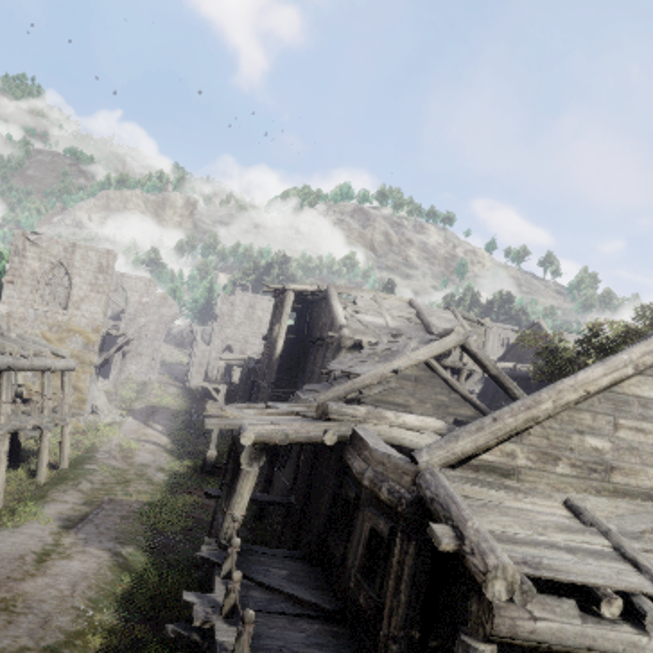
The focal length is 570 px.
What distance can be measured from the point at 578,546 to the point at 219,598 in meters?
5.91

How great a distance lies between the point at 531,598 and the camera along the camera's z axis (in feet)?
21.1

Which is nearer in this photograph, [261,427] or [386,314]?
[261,427]

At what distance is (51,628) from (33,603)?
1.28 metres

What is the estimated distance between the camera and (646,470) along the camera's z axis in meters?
9.56

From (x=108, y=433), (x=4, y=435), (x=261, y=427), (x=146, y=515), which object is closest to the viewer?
(x=261, y=427)

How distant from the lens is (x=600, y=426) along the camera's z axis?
371 inches

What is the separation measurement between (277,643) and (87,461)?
21042 mm

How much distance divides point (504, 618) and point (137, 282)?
56.8 m

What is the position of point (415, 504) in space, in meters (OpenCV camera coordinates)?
(1.24, 2.61, 8.36)

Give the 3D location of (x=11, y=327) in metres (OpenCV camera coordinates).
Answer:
(-19.14, 0.13, 32.96)

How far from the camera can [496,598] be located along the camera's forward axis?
632cm

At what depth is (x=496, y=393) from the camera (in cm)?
4395

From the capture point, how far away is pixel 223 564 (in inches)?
421

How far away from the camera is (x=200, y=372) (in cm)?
5969

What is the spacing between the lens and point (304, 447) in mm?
17442

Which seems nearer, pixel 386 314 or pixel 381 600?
pixel 381 600

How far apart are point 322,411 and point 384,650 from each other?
5.80 meters

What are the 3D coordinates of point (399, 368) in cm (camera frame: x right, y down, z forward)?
(215, 138, 1812)

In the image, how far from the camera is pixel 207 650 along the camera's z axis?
859cm

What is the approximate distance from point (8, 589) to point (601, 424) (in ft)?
41.8

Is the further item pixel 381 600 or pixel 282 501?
pixel 282 501

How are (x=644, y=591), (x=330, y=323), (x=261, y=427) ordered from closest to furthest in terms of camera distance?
1. (x=644, y=591)
2. (x=261, y=427)
3. (x=330, y=323)
